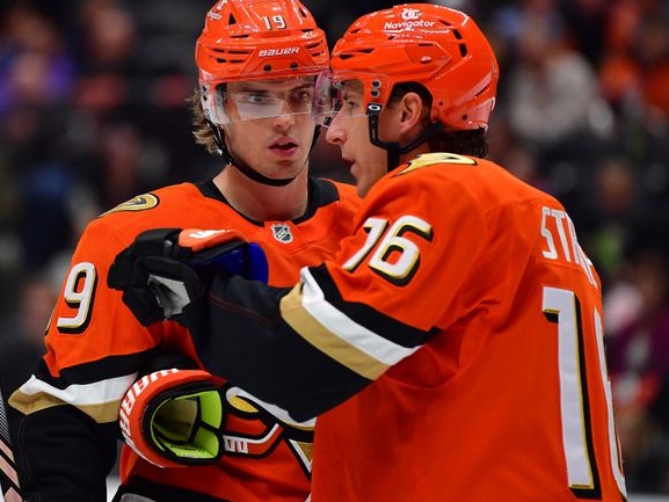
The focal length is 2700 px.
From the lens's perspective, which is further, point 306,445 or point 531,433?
point 306,445

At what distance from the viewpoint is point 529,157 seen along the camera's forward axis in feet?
34.0

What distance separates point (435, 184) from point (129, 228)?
4.30 feet

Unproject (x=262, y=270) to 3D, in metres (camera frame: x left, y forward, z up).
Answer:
(0.11, 4.29, -0.03)

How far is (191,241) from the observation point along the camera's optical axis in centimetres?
411

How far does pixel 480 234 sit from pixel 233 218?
1403 mm

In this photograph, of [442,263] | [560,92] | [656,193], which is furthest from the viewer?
[560,92]

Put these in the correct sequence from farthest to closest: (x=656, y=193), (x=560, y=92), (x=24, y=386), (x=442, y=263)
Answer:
(x=560, y=92)
(x=656, y=193)
(x=24, y=386)
(x=442, y=263)

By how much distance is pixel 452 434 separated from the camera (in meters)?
4.14

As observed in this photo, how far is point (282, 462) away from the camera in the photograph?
17.2 ft

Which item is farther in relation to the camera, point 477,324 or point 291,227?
point 291,227

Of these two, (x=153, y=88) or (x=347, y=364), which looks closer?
(x=347, y=364)

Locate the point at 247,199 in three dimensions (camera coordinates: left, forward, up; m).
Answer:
(0.18, 5.49, 0.10)

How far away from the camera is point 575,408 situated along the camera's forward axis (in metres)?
4.18

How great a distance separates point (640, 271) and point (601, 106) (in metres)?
1.33

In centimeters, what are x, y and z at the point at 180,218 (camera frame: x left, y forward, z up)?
(30, 527, 6)

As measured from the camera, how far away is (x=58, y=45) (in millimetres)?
15149

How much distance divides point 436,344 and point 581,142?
20.3 ft

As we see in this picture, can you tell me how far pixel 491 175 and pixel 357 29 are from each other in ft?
1.97

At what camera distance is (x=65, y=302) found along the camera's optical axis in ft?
16.9

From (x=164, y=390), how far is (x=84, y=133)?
20.7ft

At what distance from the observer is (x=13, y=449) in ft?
17.1

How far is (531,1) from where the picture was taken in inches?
556
